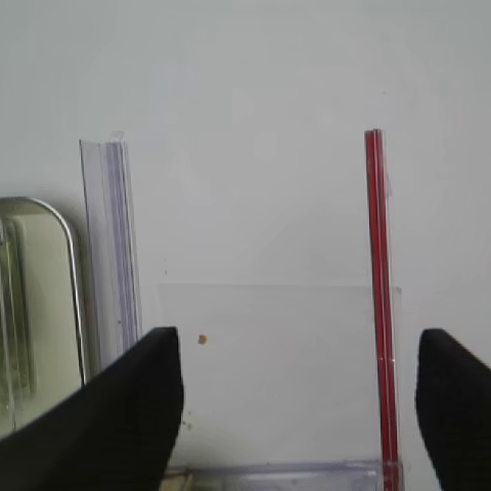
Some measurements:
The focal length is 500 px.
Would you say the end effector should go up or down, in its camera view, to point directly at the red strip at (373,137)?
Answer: Up
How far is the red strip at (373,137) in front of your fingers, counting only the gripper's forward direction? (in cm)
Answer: 21 cm
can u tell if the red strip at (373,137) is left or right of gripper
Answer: Right
